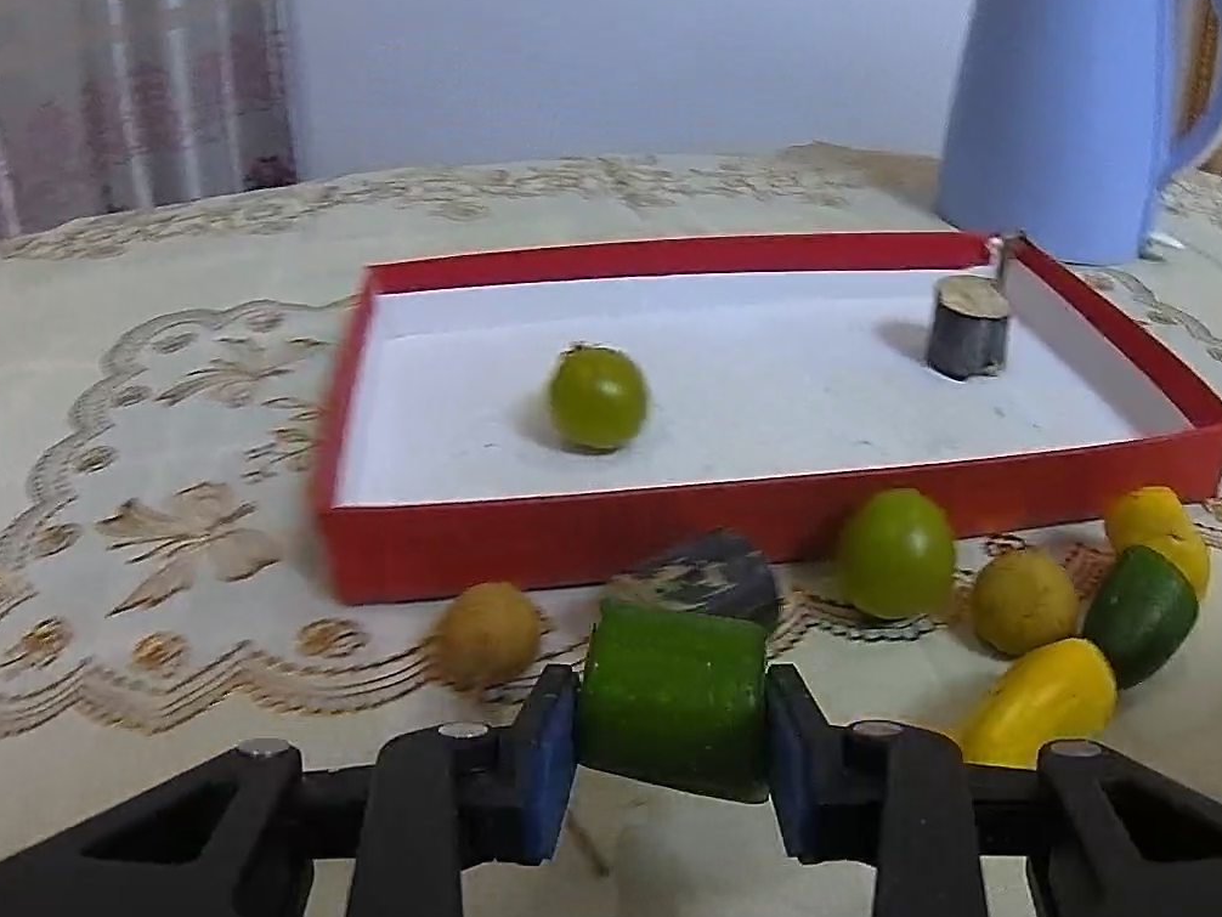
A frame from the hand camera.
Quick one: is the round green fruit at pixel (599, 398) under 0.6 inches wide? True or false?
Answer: false
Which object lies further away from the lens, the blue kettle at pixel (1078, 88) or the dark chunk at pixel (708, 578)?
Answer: the blue kettle
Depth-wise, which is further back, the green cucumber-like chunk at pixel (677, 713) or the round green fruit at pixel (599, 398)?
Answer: the round green fruit
